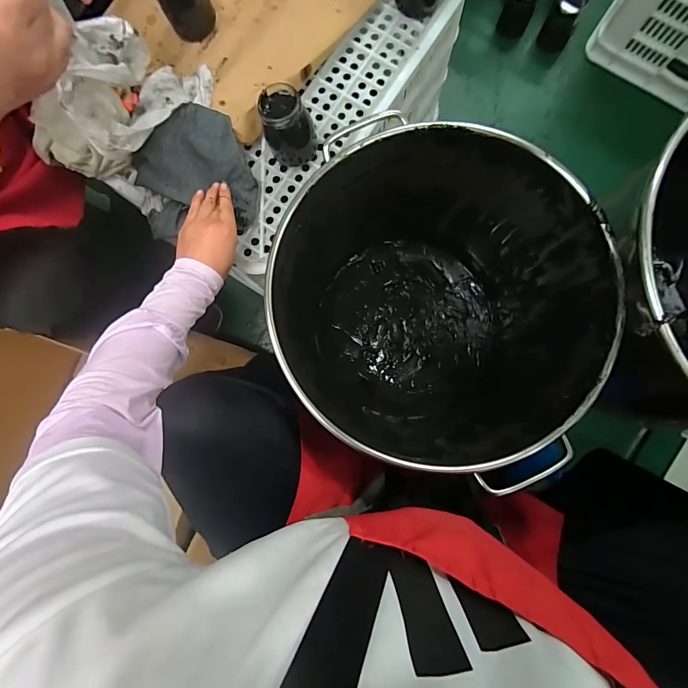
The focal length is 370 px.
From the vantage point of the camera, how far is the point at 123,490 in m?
0.25

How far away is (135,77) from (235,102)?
14.1cm

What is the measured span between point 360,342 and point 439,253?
260 mm

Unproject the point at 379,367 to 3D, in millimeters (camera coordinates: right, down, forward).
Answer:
(75, 50, 793)

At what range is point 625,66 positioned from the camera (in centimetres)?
81.3

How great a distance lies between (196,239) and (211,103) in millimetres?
221

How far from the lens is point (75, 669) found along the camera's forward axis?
141 millimetres

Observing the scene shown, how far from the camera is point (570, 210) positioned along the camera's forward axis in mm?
461

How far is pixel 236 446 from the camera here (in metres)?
0.41

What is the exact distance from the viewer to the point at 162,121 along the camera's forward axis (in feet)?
1.56

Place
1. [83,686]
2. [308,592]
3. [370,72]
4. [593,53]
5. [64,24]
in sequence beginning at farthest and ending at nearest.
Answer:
[593,53], [370,72], [64,24], [308,592], [83,686]

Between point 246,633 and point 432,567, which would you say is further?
point 432,567

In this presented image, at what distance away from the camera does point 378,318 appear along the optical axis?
79.9 cm

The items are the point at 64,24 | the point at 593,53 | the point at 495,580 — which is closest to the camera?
the point at 495,580

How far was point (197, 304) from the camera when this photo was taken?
458 millimetres

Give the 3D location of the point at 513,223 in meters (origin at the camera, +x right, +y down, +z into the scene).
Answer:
(0.262, -0.187, 0.567)

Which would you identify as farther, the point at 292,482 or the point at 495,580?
the point at 292,482

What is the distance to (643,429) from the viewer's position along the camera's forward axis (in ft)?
2.52

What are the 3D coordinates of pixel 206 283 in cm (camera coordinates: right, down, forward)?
(-17.3, -7.7, 46.7)

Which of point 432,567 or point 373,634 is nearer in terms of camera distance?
point 373,634

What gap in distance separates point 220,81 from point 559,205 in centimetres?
50.8

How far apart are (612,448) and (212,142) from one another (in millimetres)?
1007

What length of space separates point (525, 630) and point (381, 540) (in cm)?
9.5
